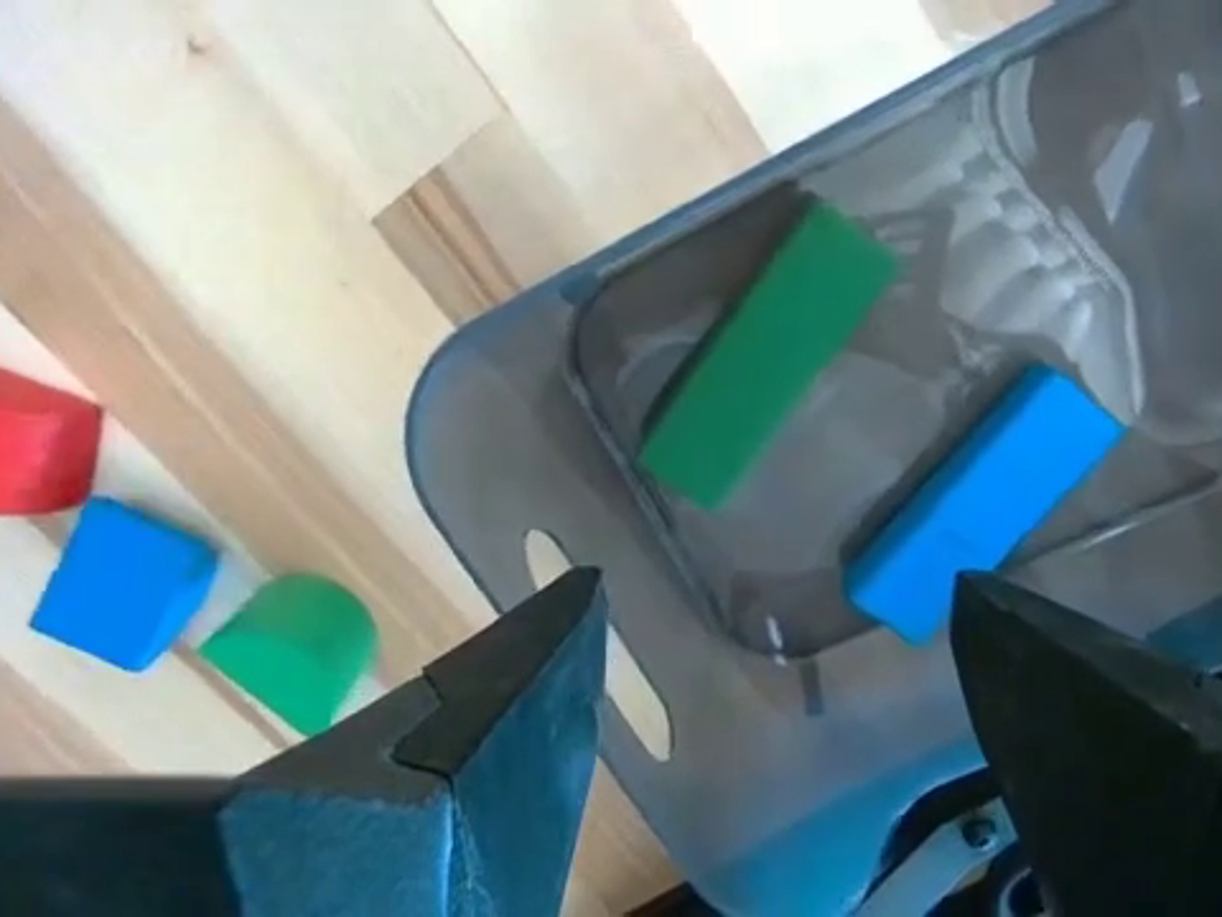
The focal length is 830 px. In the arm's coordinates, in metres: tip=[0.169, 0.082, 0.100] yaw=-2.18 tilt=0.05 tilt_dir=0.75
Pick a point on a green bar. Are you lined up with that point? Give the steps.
Green bar: at (759, 355)
Where the gripper would land: (773, 409)
Gap right in the image ≈ -0.003 m
Gap up in the image ≈ 0.014 m
Image right, in the arm's axes = (cos(yaw), sin(yaw)) = (cos(-2.18), sin(-2.18)) = (-0.572, -0.820)
Image up, in the arm's axes = (-sin(yaw), cos(yaw)) = (0.820, -0.572)
Move = gap right × image right + gap up × image up = -0.003 × (-0.572, -0.820) + 0.014 × (0.820, -0.572) = (0.013, -0.006) m
Goal = tip + move = (0.169, 0.082) + (0.013, -0.006) = (0.182, 0.076) m
Length of the move = √(0.013² + (-0.006)²) = 0.014 m
Lined up (within 0.02 m)? 0.014 < 0.02, so yes
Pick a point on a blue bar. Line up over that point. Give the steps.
Blue bar: at (978, 505)
Where the gripper would land: (773, 409)
Gap right in the image ≈ 0.051 m
Gap up in the image ≈ -0.024 m
Image right, in the arm's axes = (cos(yaw), sin(yaw)) = (cos(-2.18), sin(-2.18)) = (-0.572, -0.820)
Image up, in the arm's axes = (-sin(yaw), cos(yaw)) = (0.820, -0.572)
Move = gap right × image right + gap up × image up = 0.051 × (-0.572, -0.820) + (-0.024) × (0.820, -0.572) = (-0.049, -0.028) m
Goal = tip + move = (0.169, 0.082) + (-0.049, -0.028) = (0.120, 0.054) m
Length of the move = √((-0.049)² + (-0.028)²) = 0.056 m
Lined up to begin with (within 0.02 m)? 0.056 ≥ 0.02, so no
